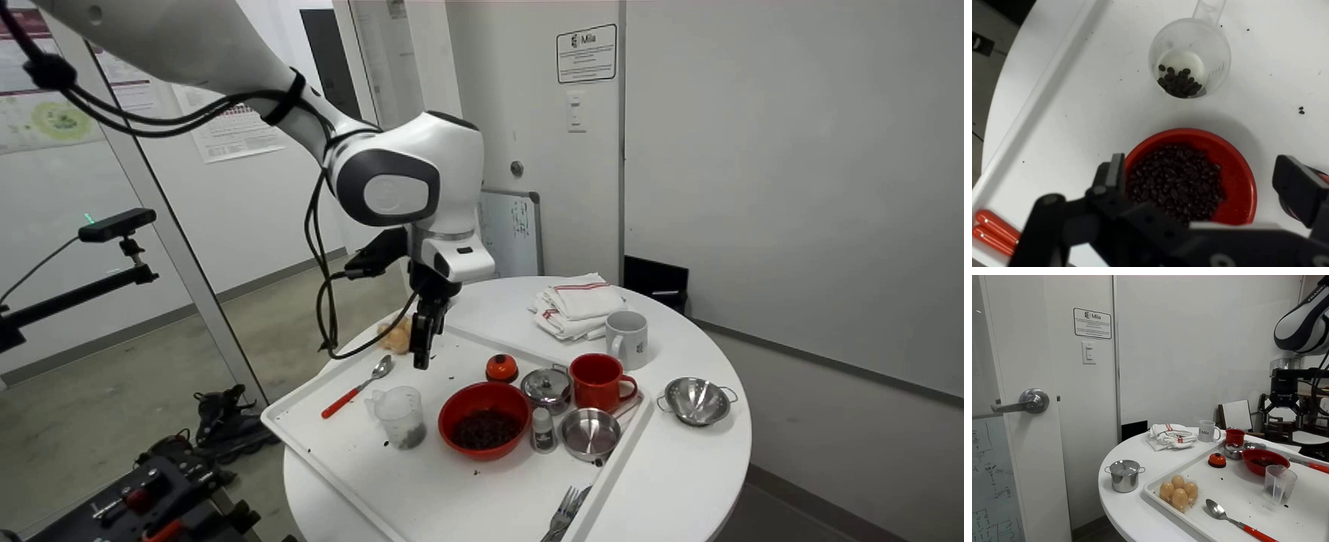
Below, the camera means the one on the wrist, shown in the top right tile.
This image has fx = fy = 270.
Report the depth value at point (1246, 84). About 0.359 metres
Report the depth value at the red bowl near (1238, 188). About 0.327 metres
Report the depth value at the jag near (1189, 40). About 0.356 metres
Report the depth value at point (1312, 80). About 0.359 metres
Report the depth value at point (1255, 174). About 0.368 metres
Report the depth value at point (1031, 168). About 0.366 metres
